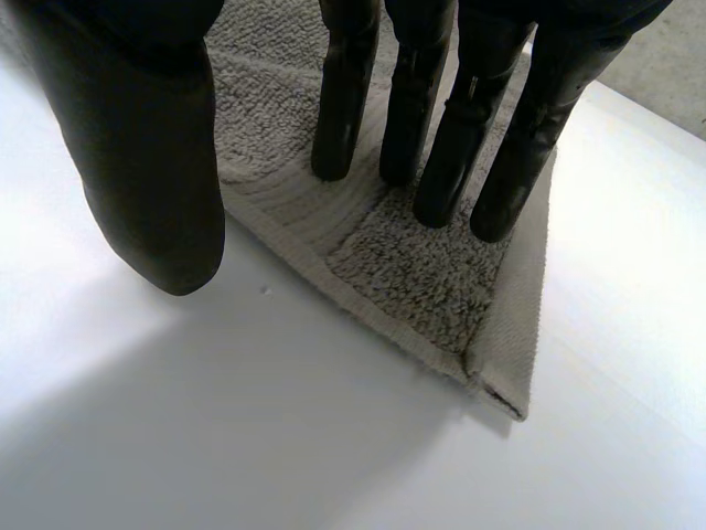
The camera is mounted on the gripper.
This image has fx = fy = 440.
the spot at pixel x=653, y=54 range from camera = 51.8 centimeters
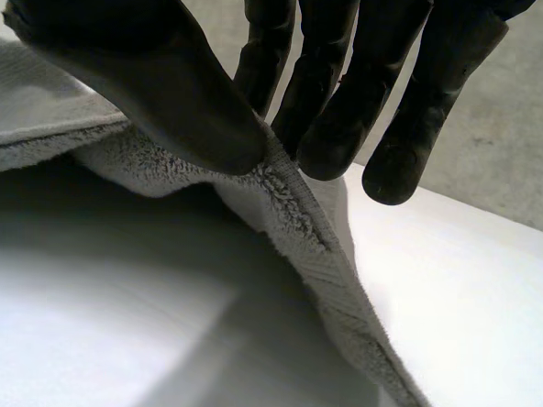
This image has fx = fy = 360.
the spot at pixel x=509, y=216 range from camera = 61.2 centimeters
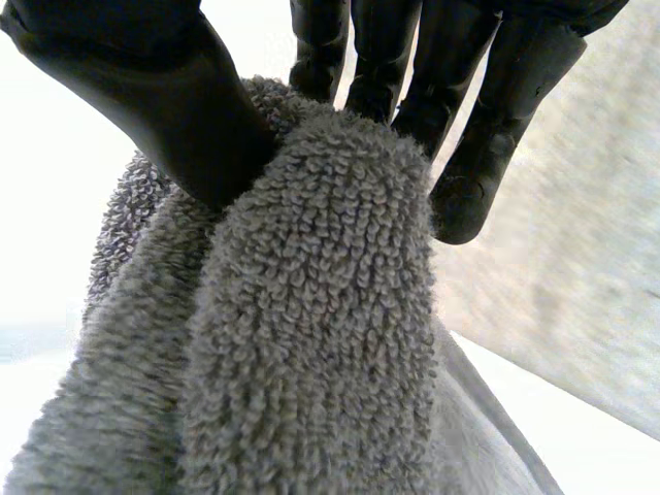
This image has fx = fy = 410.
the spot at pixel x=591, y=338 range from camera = 54.0 centimeters
